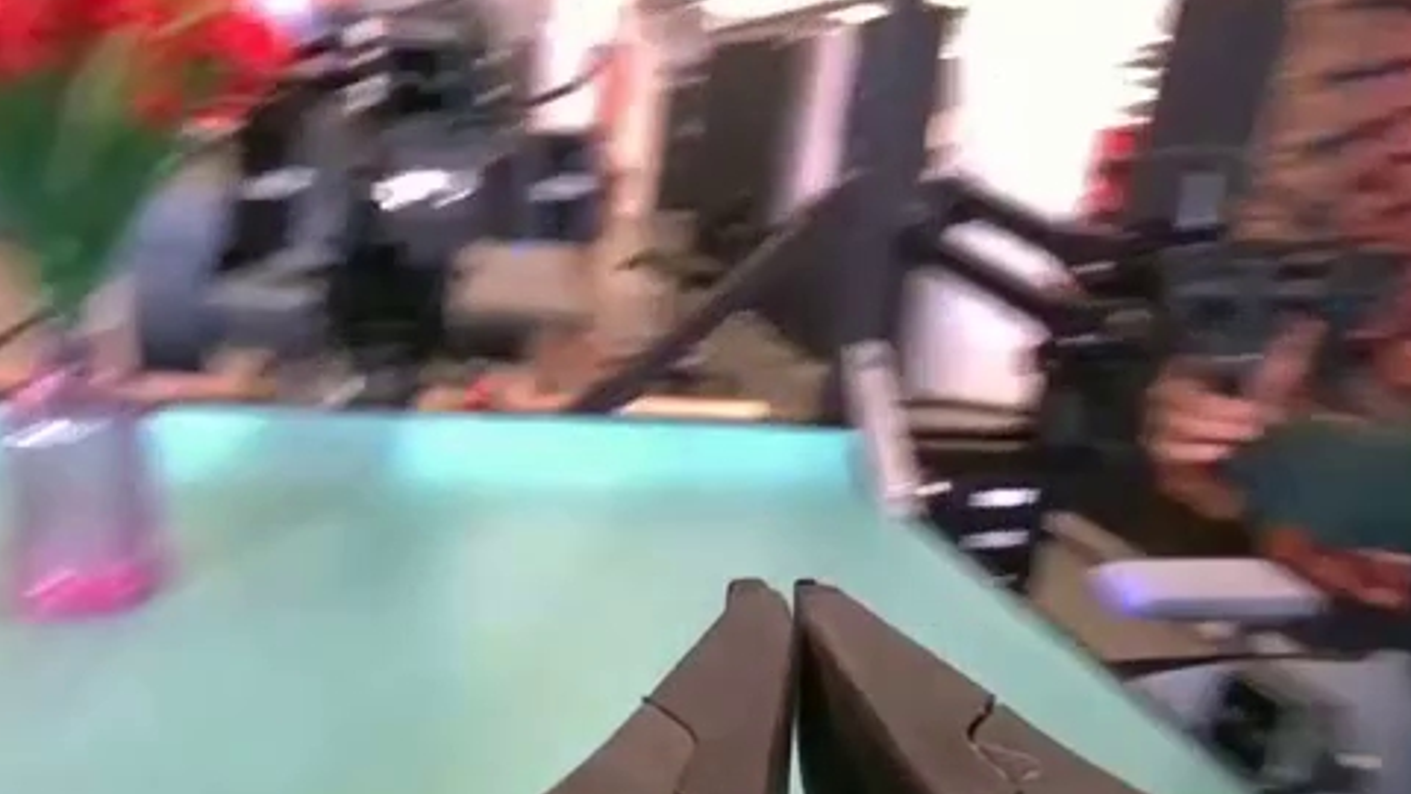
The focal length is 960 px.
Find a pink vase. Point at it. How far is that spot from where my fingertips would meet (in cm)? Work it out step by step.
Where the fingertips would meet: at (796, 622), depth: about 11.0 cm
Pink vase: at (83, 507), depth: about 41.2 cm
Ahead = object depth - fingertip depth = 41.2 - 11.0 = 30.2 cm
Right of the fingertips: about -28.3 cm
Down from the fingertips: about 0.3 cm
Straight-line distance = sqrt(ahead^2 + right^2 + down^2) = sqrt(30.2^2 + (-28.3)^2 + 0.3^2) = 41.4 cm
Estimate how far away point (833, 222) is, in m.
0.760
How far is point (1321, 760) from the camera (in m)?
0.402
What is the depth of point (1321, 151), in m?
2.201
